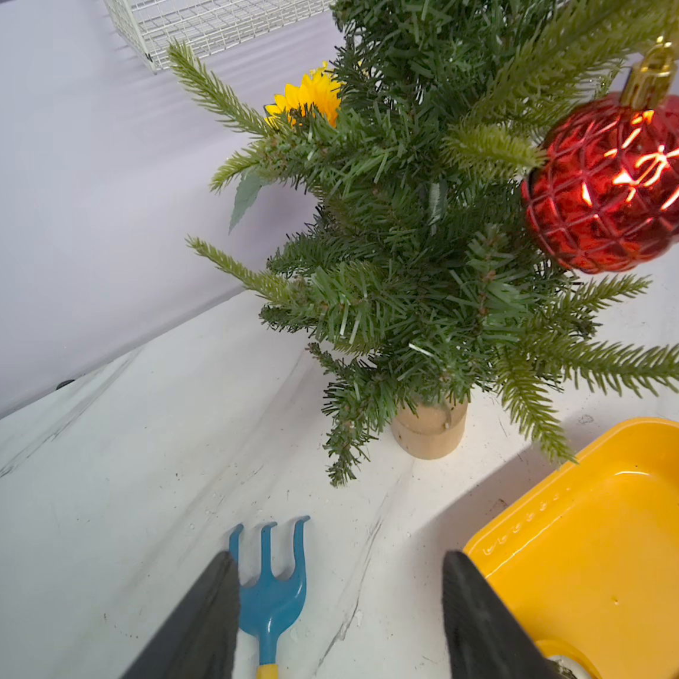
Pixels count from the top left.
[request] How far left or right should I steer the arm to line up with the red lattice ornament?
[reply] Right by 8.3 centimetres
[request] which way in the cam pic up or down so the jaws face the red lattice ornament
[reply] Up
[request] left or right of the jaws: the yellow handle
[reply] Left
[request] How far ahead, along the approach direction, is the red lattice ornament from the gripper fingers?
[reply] 6.5 centimetres
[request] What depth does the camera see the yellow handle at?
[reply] 30.0 centimetres
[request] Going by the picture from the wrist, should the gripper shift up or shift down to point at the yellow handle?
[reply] Down
